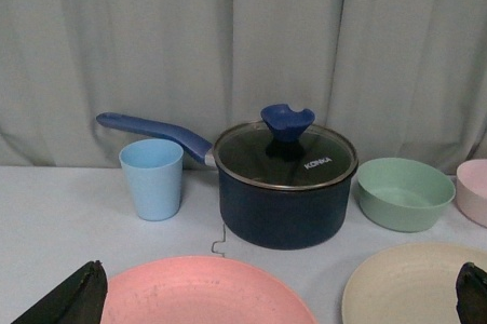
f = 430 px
Quick one: is the lid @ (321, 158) right or left of the gripper in the frame? -> Right.
To get the light blue cup over to the lid, would it have to go right or left in the image? -> Right.
